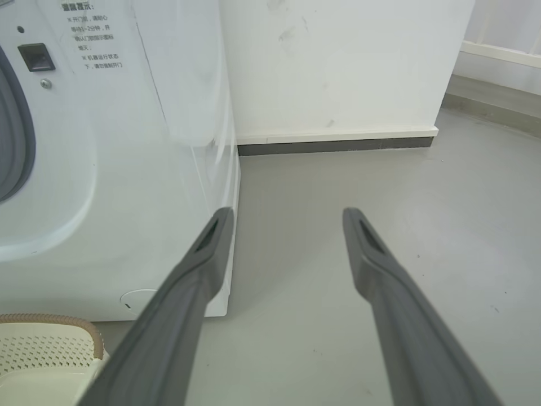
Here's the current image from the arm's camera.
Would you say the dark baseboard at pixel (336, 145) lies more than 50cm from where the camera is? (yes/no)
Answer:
yes
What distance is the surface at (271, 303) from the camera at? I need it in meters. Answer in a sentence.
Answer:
The distance between the lens and the surface at (271, 303) is 0.572m.
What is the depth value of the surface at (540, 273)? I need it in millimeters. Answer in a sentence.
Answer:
The distance between the lens and the surface at (540, 273) is 579mm.
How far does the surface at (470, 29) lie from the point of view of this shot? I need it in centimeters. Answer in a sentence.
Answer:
From where the picture was taken, the surface at (470, 29) is about 115.0cm away.
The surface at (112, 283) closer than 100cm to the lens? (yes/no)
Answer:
yes
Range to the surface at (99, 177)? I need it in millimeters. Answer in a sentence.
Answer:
The surface at (99, 177) lies at roughly 301mm from the camera.
